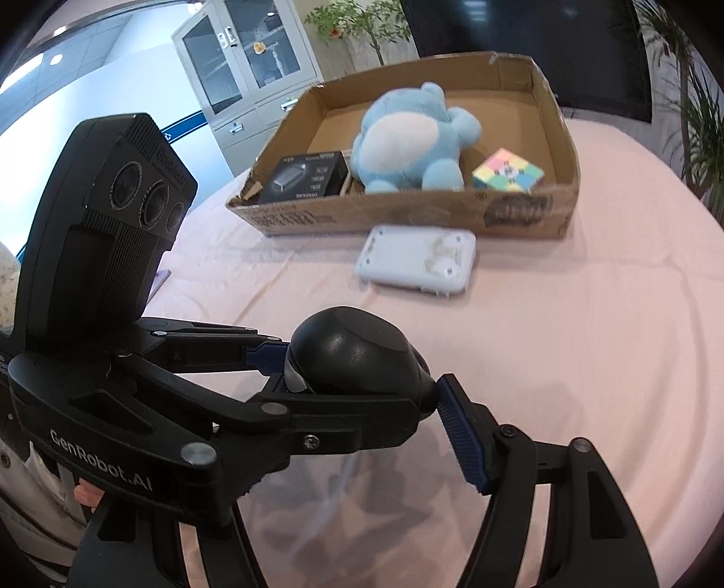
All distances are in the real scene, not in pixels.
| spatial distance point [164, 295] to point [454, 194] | 0.472 meters |
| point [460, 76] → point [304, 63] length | 0.908 meters |
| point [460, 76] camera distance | 0.353 meters |
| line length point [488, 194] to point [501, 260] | 0.066 meters |
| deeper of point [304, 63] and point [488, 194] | point [304, 63] |
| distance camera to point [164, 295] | 0.402 meters |
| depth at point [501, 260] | 0.238 meters |
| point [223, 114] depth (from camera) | 1.141 meters |
